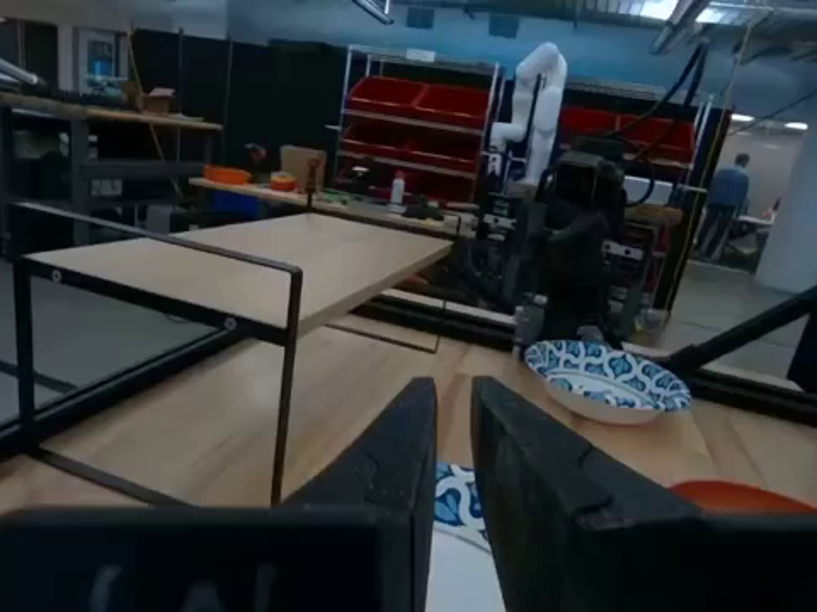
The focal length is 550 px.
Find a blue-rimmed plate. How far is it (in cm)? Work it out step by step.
Pixel: (605, 383)
Edge pixels: (525, 357), (680, 409)
Apparent span = √((680 − 525)² + (409 − 357)²) = 163 px
True span ≈ 17.8 cm
Distance = focal length × true span / apparent span = 550 × 17.8 / 163 = 60.1 cm
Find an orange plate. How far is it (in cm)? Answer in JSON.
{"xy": [725, 498], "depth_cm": 48.1}
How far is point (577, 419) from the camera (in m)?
0.60
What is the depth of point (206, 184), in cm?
300.7
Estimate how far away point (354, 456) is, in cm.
7.2
